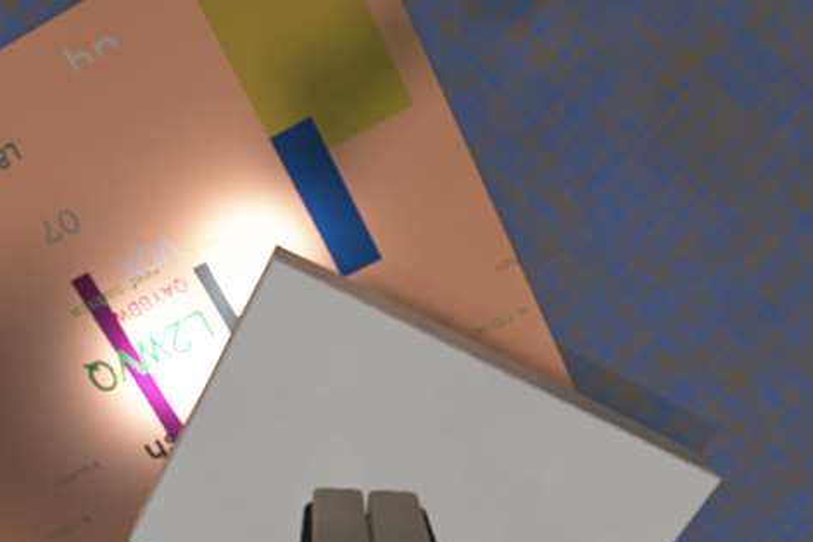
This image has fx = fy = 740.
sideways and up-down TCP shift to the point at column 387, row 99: Right by 2 cm, up by 6 cm
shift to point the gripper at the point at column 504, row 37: Right by 5 cm, up by 8 cm
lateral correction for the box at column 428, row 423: Right by 3 cm
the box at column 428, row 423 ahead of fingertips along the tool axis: 13 cm
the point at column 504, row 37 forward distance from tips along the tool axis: 16 cm
